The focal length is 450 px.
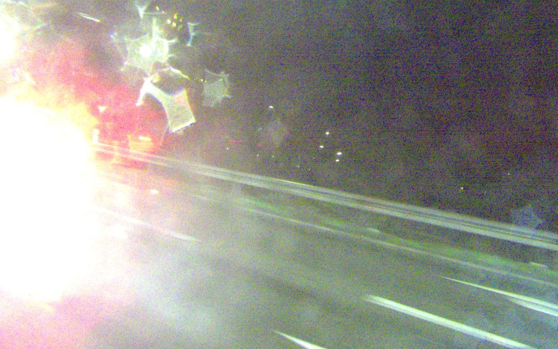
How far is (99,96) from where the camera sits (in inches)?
1443

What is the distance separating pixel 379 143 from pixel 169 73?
1613cm

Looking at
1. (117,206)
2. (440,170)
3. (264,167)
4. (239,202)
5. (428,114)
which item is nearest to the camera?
(117,206)

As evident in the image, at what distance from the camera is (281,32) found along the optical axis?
3.07 meters

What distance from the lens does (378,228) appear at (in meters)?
10.3

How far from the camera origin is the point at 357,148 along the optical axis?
589 inches

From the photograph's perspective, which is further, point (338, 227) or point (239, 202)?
point (239, 202)

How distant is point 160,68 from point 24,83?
20494 mm

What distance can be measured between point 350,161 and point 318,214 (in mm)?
4695

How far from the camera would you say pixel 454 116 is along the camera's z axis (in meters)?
16.1

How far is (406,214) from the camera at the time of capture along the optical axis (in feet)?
29.6

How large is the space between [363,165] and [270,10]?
12.4 metres

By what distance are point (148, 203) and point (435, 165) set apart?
25.9ft

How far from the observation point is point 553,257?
8314mm

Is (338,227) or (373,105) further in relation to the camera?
(373,105)

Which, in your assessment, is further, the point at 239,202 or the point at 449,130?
the point at 449,130

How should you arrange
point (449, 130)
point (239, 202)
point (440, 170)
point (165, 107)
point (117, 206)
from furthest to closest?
point (165, 107) > point (449, 130) > point (440, 170) > point (239, 202) > point (117, 206)

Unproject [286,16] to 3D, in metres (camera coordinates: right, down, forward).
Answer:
(0.06, -1.20, 3.50)

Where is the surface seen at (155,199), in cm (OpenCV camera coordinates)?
(-278, 53, 1081)

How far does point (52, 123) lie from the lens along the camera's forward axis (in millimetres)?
6699

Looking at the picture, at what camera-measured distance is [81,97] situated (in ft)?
119

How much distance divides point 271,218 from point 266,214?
0.46 feet

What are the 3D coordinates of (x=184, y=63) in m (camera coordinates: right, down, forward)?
(-6.15, -7.07, 30.24)
